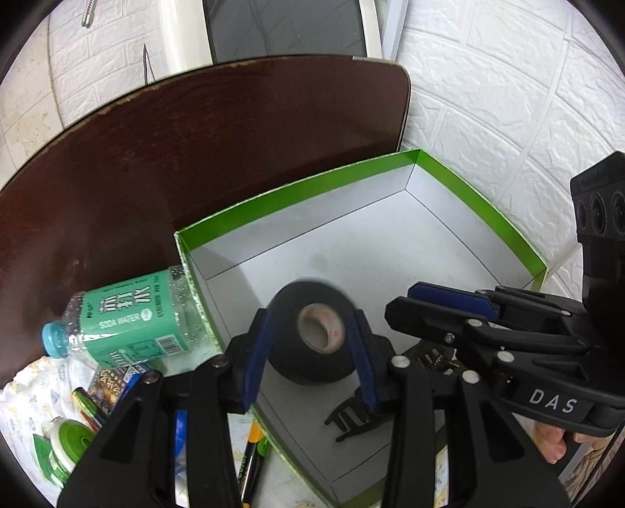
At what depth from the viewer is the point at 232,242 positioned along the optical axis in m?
0.184

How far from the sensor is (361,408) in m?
0.142

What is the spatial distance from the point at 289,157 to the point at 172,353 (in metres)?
0.168

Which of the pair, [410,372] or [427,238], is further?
[427,238]

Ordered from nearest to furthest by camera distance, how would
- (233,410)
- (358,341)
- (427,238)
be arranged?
(233,410) < (358,341) < (427,238)

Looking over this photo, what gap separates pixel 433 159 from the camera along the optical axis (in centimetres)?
23.4

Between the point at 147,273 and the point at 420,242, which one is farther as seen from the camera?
the point at 420,242

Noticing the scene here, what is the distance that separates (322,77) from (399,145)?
0.460 ft

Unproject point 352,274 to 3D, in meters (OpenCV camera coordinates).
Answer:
(0.034, 0.017, 0.213)

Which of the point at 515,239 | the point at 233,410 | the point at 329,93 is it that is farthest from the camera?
the point at 515,239

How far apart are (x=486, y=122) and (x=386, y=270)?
0.185 metres

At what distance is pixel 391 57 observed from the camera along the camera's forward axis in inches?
7.34

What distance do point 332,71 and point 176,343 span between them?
215 mm

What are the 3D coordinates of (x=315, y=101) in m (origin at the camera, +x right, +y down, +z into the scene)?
(0.001, -0.112, 0.147)

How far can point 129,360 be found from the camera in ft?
0.376

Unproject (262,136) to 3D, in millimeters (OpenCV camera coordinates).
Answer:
(-35, -81, 146)

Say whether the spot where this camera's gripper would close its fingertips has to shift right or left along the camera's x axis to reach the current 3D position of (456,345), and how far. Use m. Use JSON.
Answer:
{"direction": "right", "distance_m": 0.063}

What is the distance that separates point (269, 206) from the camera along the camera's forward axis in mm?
181

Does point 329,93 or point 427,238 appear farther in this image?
point 427,238

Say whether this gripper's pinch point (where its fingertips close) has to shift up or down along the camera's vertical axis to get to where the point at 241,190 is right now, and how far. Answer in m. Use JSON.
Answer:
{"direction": "up", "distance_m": 0.083}

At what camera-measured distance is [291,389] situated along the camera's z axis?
152 mm

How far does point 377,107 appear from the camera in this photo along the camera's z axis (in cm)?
18.5

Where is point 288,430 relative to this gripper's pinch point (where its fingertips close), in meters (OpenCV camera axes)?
(-0.017, 0.087, 0.004)

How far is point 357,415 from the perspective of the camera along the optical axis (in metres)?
0.141

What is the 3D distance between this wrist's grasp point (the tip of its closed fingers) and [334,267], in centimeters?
9.1

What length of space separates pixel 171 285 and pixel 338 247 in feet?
0.498

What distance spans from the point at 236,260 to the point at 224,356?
0.137 meters
